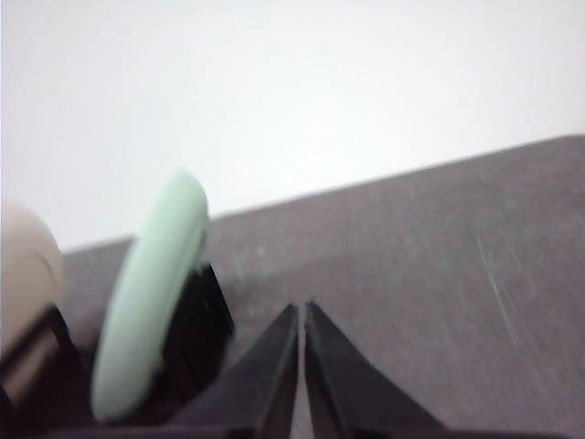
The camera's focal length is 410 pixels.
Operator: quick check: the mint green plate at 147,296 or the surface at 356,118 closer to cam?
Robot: the mint green plate at 147,296
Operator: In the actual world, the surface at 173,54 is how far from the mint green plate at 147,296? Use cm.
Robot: 53.0 centimeters
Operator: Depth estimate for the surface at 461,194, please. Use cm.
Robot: 60.4 centimeters
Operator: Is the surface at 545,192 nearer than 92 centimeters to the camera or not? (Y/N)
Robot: Y
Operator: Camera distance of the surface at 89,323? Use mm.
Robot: 534 millimeters
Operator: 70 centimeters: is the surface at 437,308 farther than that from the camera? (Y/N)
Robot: N
